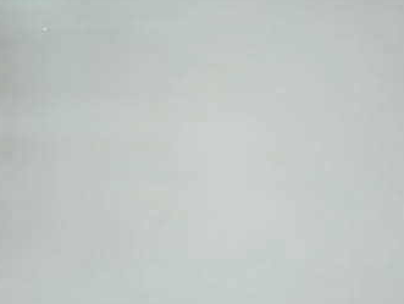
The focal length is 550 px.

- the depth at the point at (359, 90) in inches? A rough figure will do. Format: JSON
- {"answer_in": 18}
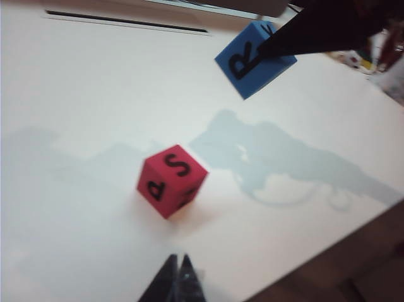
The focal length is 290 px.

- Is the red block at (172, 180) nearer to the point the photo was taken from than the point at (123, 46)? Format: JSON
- {"answer": true}
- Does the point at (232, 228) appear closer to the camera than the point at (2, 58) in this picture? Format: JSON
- {"answer": true}
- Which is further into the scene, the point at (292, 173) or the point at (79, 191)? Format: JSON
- {"answer": "point at (292, 173)"}
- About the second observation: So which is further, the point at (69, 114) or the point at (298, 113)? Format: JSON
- {"answer": "point at (298, 113)"}
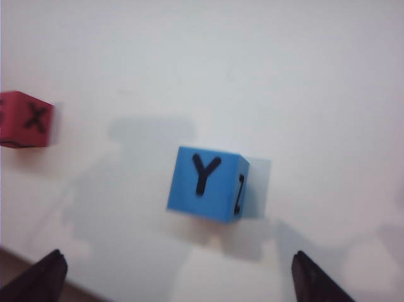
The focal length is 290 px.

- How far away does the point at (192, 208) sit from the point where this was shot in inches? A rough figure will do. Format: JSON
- {"answer_in": 8}
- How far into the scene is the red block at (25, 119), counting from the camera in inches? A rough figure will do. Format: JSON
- {"answer_in": 12}
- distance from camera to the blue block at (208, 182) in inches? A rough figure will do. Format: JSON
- {"answer_in": 9}
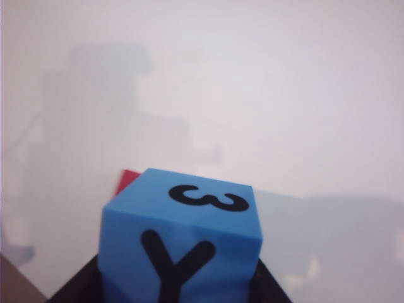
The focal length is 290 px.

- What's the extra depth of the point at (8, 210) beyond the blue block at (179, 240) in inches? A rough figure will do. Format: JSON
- {"answer_in": 8}
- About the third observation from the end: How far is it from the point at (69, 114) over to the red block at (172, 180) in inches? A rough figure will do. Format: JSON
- {"answer_in": 7}
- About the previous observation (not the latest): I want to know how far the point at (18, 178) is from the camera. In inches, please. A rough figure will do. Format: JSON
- {"answer_in": 13}
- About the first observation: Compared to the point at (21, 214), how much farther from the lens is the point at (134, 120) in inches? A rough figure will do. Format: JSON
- {"answer_in": 3}
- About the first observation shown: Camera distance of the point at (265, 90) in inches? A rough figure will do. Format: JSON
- {"answer_in": 18}
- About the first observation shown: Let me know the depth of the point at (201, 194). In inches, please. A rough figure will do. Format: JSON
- {"answer_in": 14}
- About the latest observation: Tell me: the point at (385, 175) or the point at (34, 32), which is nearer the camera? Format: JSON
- {"answer": "point at (385, 175)"}
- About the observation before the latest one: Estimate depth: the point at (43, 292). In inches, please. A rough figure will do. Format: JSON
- {"answer_in": 3}
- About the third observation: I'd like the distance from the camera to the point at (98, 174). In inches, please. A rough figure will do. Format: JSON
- {"answer_in": 12}
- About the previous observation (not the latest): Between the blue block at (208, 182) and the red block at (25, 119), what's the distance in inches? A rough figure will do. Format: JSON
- {"answer_in": 9}
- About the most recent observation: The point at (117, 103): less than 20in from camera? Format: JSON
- {"answer": true}
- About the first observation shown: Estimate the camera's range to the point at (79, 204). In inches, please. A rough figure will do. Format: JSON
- {"answer_in": 13}
